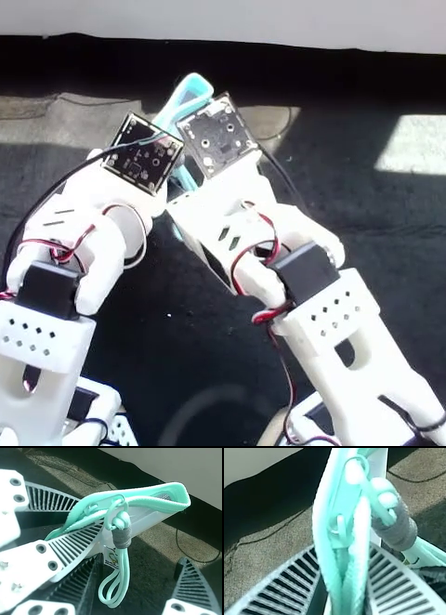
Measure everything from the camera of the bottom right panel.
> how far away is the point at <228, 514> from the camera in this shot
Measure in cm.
about 34.6 cm
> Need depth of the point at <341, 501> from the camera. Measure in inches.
about 4.3 in
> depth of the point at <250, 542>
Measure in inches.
about 12.8 in
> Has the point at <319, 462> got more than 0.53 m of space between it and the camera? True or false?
false
